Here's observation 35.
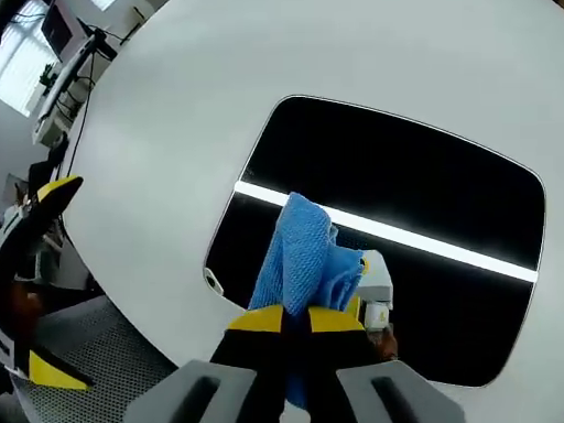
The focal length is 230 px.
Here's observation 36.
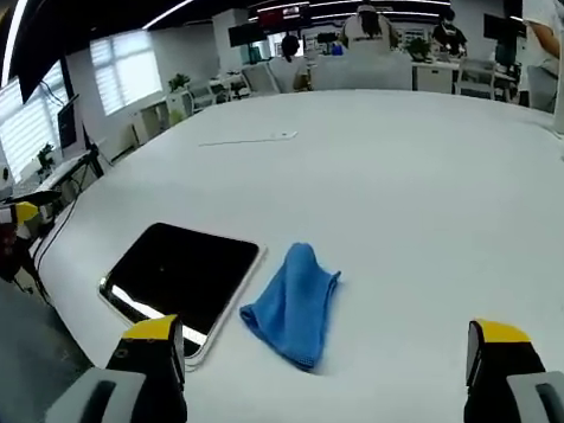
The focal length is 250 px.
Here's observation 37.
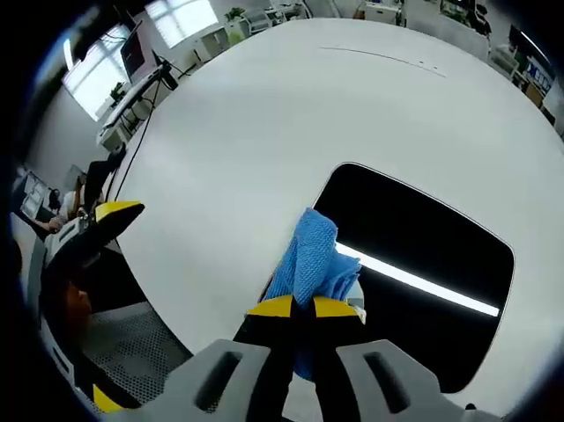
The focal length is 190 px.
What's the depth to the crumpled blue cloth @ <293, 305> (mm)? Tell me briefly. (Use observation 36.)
200 mm or so.
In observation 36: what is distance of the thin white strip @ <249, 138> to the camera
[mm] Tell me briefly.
652 mm or so.
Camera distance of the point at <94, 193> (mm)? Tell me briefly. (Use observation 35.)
Maybe 245 mm.
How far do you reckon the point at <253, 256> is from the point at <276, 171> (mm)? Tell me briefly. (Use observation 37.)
Around 87 mm, point to point.
